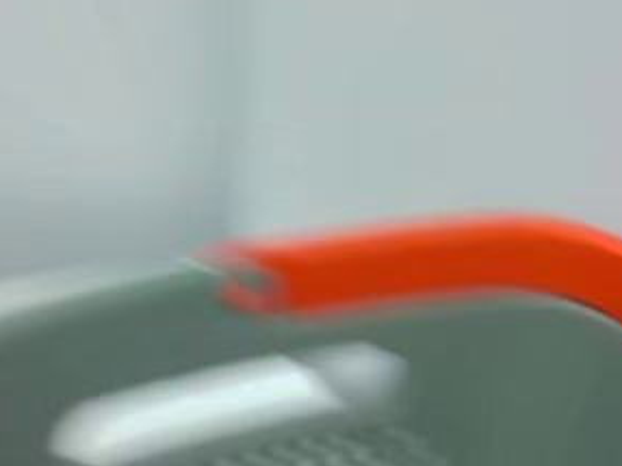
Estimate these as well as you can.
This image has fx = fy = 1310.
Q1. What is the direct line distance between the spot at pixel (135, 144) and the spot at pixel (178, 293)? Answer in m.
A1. 0.350

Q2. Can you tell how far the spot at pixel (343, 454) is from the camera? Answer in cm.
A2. 45.2

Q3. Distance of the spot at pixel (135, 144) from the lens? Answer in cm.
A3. 73.8

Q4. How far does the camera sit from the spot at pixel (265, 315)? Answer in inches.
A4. 16.3

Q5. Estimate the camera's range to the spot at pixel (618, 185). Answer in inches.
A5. 21.0

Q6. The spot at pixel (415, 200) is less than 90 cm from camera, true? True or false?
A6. true

